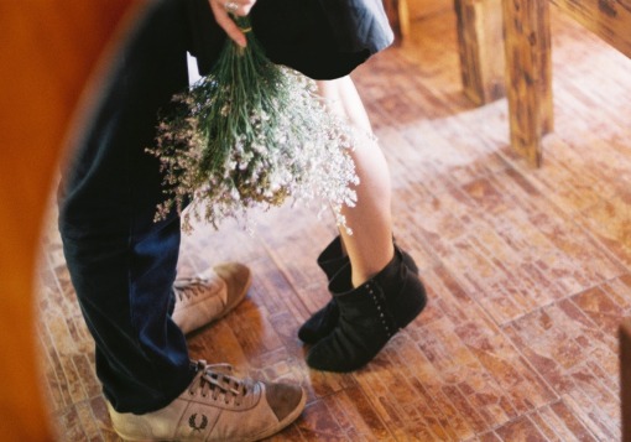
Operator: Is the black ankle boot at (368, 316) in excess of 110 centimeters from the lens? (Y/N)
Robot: Y
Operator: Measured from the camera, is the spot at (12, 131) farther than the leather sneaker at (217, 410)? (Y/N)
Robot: N
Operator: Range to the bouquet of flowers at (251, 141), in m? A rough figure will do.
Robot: 1.73 meters
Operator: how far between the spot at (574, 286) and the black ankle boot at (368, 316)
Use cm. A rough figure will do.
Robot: 37 centimeters
